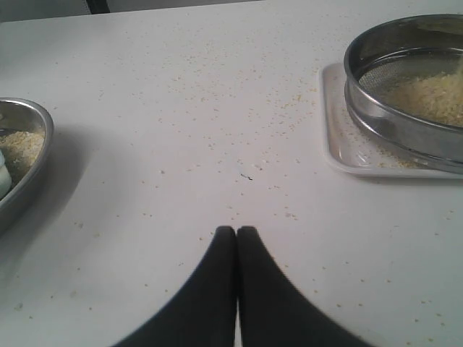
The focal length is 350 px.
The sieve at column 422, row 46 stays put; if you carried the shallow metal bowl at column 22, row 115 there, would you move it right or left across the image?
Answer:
right
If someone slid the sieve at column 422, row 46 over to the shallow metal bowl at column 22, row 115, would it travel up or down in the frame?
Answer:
down
